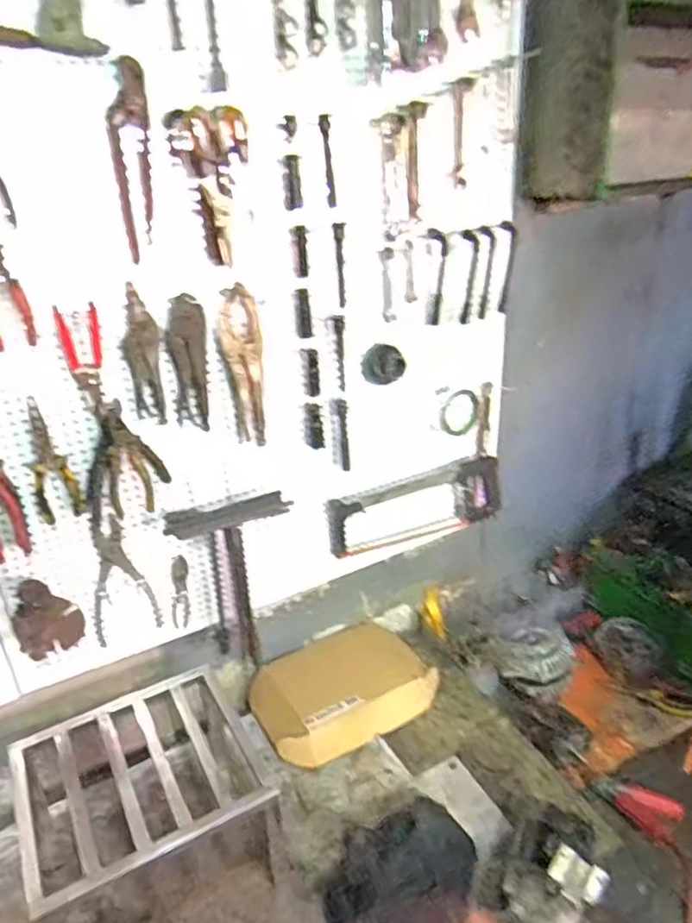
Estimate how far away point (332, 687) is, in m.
1.296
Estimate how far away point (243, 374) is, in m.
0.984
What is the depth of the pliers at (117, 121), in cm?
82.7
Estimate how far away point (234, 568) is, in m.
1.102
